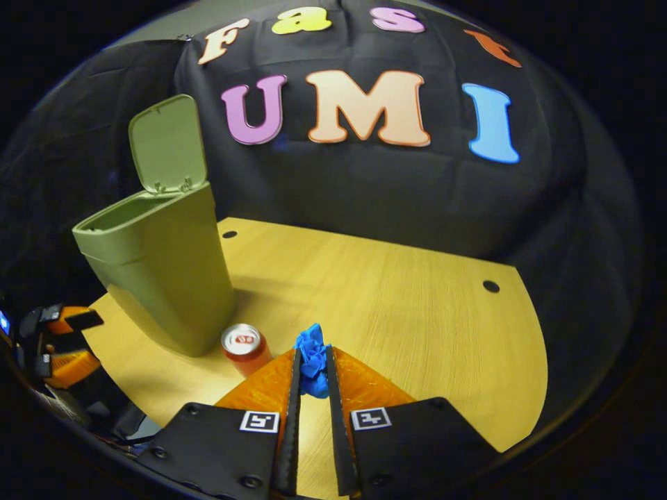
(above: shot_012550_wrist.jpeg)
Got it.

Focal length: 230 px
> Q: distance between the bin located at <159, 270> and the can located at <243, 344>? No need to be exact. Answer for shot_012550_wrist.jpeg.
0.15 meters
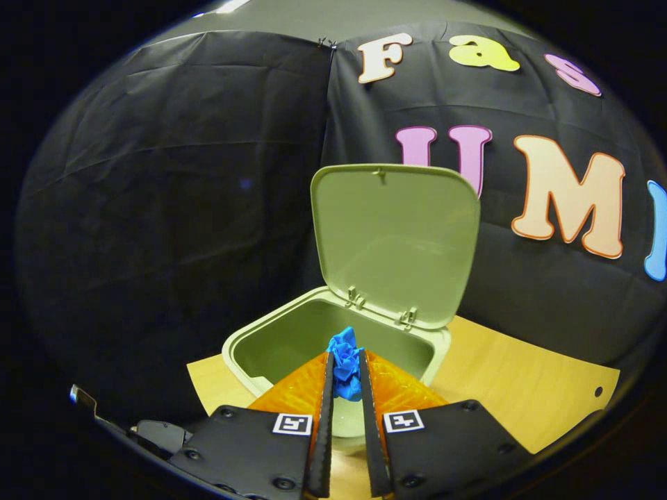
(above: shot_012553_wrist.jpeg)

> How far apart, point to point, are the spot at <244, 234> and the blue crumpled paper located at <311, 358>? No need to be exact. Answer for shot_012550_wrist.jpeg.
0.69 meters
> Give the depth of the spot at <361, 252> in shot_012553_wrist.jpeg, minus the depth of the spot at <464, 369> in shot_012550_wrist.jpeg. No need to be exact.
-0.06 meters
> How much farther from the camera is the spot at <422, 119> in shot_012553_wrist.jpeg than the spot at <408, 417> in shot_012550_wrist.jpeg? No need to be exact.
0.50 meters
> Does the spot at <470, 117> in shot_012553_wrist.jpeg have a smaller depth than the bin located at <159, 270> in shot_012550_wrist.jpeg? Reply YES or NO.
NO
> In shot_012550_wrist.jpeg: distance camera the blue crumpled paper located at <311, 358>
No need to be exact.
0.13 meters
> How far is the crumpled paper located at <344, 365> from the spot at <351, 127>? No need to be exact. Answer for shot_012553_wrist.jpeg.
0.82 meters
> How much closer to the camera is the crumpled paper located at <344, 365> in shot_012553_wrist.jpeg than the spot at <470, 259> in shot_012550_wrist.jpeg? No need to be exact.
0.51 meters
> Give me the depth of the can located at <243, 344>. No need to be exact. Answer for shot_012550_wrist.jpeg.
0.24 meters
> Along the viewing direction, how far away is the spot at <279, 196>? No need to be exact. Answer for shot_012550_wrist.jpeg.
0.78 meters
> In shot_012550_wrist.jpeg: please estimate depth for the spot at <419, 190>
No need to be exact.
0.62 meters
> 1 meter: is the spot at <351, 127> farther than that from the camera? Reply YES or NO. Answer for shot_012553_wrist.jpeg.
NO
